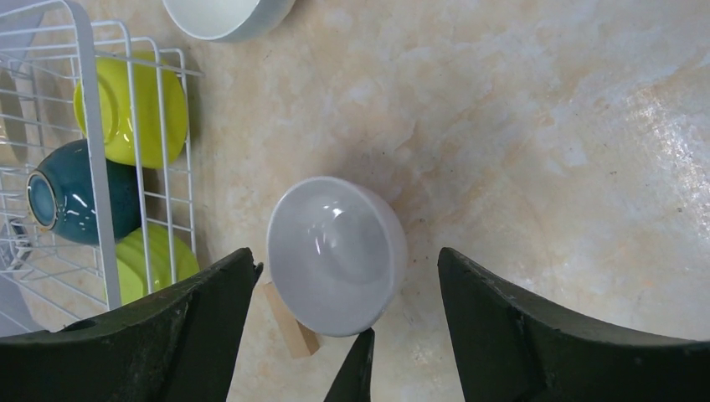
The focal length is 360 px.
The lateral offset of the small wooden block from the gripper fingertips is 1.9 in left.
Measured at the fingertips, my distance to the round lime green bowl near (121,148) is 10.7 in.
The approach-axis offset between the TCP and the small wooden block is 1.6 in.
In the photo, the dark teal bowl near (60,188) is found to the left of the gripper.
